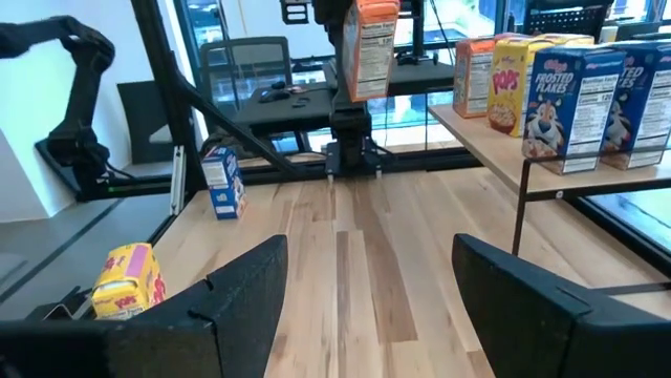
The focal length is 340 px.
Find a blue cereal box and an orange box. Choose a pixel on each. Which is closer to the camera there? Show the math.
Blue cereal box: at (577, 69), depth ≈ 32.2 cm
Orange box: at (474, 47), depth ≈ 54.6 cm
Comparison: 32.2 < 54.6
Closer: blue cereal box
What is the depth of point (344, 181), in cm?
76.3
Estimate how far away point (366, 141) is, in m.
0.774
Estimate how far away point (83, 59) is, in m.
0.739
